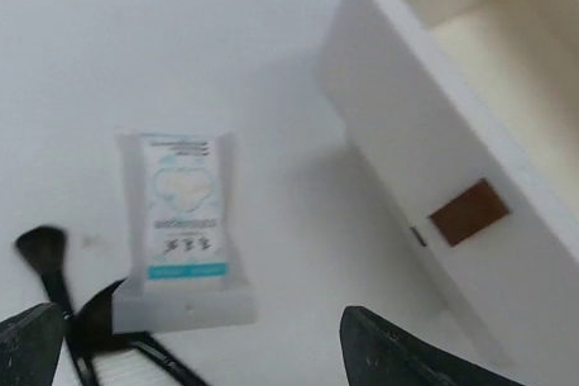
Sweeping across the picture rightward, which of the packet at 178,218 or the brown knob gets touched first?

the packet

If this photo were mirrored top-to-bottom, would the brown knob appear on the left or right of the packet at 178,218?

right

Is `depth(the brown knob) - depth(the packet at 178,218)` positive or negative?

negative

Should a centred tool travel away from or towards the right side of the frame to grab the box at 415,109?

towards

